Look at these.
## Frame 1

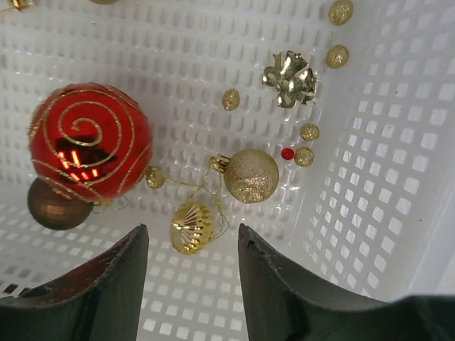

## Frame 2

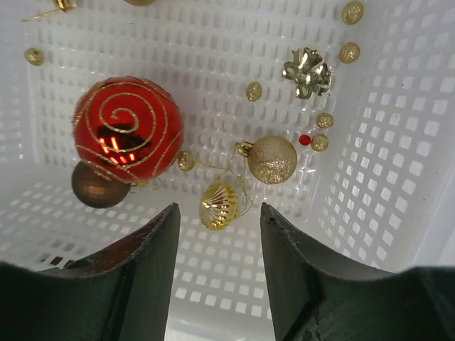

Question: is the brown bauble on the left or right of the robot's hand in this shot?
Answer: left

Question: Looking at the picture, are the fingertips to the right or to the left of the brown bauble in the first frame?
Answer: right

